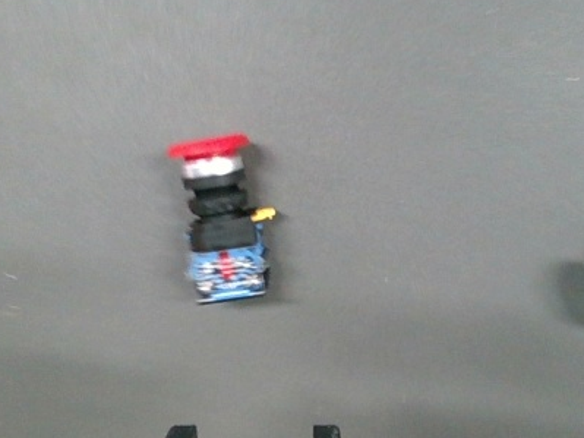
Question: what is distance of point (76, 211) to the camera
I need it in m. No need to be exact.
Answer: 0.29 meters or so.

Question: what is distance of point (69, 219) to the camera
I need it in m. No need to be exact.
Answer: 0.29 meters or so.

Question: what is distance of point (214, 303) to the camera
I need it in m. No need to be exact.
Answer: 0.30 meters or so.

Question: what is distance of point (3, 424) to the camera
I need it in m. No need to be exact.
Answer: 0.31 meters or so.

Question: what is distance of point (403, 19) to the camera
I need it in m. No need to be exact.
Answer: 0.28 meters or so.

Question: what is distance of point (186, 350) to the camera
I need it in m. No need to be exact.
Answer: 0.30 meters or so.

